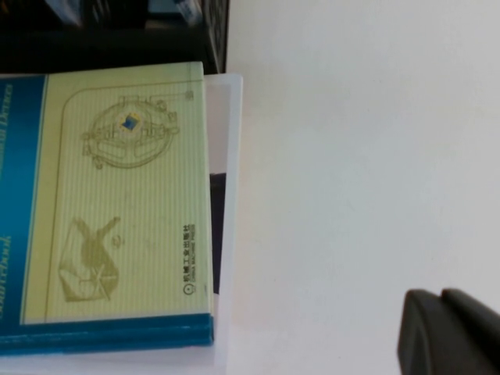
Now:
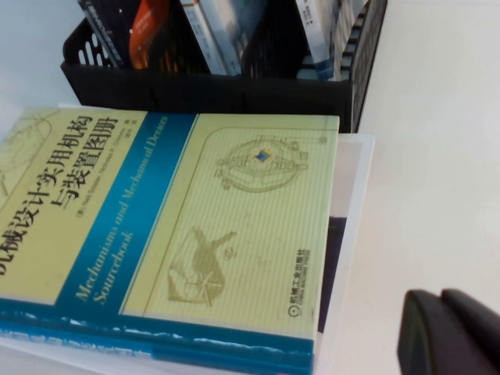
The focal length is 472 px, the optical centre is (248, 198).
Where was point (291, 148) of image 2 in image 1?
[158, 110]
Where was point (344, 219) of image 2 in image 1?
[224, 175]
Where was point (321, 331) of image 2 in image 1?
[217, 292]
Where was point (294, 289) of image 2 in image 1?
[185, 267]
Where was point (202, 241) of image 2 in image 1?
[86, 232]
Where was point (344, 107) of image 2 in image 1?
[204, 50]
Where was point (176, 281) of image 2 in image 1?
[70, 281]
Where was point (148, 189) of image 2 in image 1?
[13, 181]
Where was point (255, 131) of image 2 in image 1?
[115, 92]
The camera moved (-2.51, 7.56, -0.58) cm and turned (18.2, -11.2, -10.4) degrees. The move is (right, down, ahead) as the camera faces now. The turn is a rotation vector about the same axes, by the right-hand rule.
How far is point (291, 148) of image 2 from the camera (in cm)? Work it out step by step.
Same point in image 1: (158, 110)
Lens distortion: small
Without the rotation = (158, 110) rotated by (-18.2, 11.2, 10.4) degrees = (255, 255)
Disparity in y = 255 - 148 = 107 px
Pixels from centre = 255 - 198 = 57 px
Depth = (focal length * move down - pixels from centre * move ahead) / disparity = (472 * 7.56 - 57 * (-0.58)) / 107 = (3568.32 - (-33.06)) / 107 = 3601.38 / 107 = 33.7 cm
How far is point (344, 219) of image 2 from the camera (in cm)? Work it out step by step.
Same point in image 1: (224, 175)
Lens distortion: small
Without the rotation = (224, 175) rotated by (-18.2, 11.2, 10.4) degrees = (308, 333)
Disparity in y = 333 - 219 = 114 px
Pixels from centre = 333 - 198 = 135 px
Depth = (focal length * move down - pixels from centre * move ahead) / disparity = (472 * 7.56 - 135 * (-0.58)) / 114 = (3568.32 - (-78.3)) / 114 = 3646.62 / 114 = 32.0 cm
